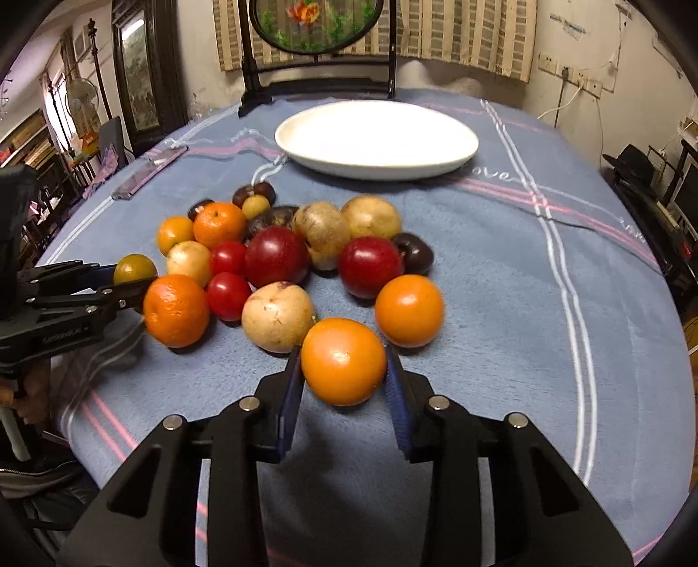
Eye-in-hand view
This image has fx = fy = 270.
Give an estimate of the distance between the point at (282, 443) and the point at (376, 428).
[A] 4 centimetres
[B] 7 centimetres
[B]
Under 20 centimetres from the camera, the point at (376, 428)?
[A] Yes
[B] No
[A]
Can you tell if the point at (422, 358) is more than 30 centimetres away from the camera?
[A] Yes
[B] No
[B]
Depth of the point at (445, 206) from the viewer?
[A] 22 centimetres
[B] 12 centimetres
[A]
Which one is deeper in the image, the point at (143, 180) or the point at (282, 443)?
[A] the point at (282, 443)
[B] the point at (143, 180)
[B]
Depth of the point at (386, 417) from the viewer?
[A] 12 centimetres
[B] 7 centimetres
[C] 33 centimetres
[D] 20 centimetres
[A]
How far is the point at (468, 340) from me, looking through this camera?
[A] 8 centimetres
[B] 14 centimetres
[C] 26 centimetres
[B]
